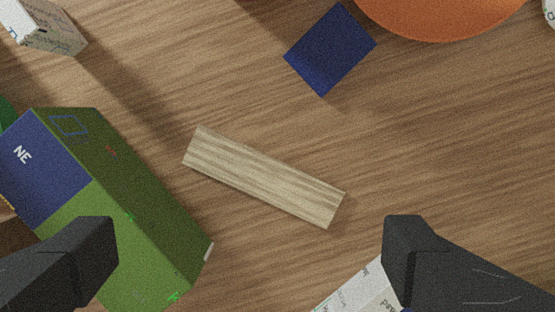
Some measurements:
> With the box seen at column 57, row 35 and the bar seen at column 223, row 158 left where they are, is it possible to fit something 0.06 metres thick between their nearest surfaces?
yep
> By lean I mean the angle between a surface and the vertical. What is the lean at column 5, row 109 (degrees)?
0 degrees
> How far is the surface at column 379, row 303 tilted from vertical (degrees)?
90 degrees
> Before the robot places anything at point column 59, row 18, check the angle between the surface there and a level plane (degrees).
90 degrees
